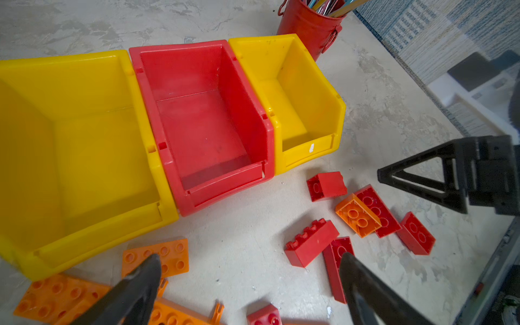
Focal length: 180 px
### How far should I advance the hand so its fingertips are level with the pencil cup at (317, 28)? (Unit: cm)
27.3 cm

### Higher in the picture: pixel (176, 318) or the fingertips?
the fingertips

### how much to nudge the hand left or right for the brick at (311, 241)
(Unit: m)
0.075 m to the right

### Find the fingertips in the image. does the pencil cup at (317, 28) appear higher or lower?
higher

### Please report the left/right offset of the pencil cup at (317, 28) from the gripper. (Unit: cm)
10.8 cm to the right

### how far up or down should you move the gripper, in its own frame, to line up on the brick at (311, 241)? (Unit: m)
0.093 m down

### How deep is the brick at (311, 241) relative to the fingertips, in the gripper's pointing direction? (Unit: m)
0.088 m

